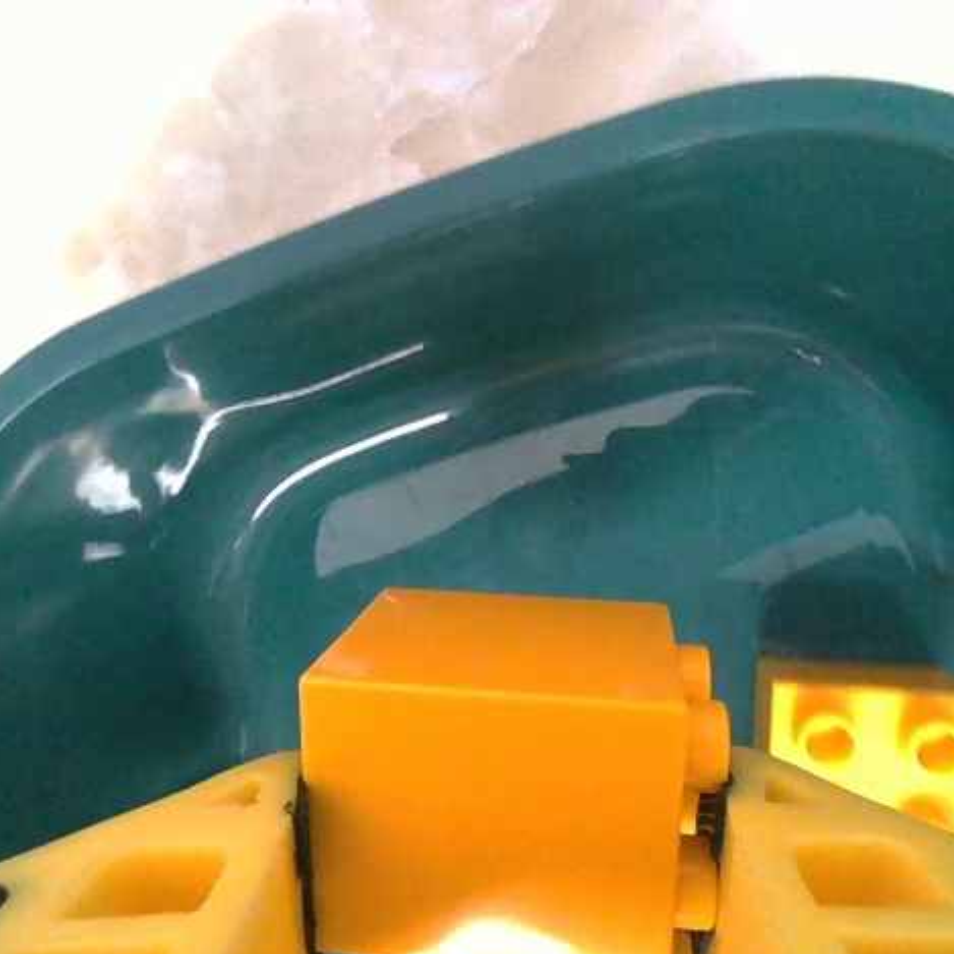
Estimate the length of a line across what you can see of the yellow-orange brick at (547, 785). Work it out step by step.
Actual span ≈ 3.5 cm
Edge pixels: (304, 776), (682, 791)
Apparent span = √((682 - 304)² + (791 - 776)²) = 378 px
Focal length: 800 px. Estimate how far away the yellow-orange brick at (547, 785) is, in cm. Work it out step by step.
Distance = focal length · actual span / apparent span = 800 · 3.5 / 378 = 7.4 cm
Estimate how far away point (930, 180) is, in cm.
8.6
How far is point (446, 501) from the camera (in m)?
0.153
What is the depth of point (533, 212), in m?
0.090
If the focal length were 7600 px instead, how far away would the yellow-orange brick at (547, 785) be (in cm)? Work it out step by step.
Distance = focal length · actual span / apparent span = 7600 · 3.5 / 378 = 70.4 cm
